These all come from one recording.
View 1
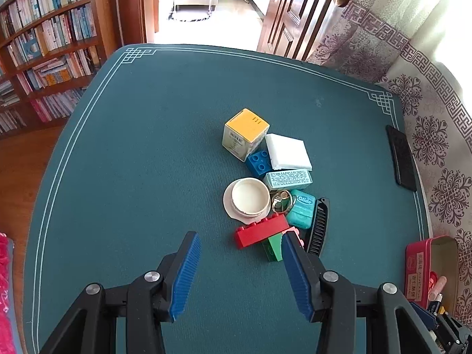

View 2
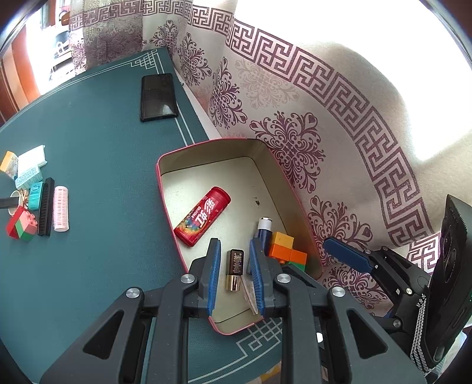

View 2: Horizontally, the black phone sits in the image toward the left.
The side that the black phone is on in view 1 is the right.
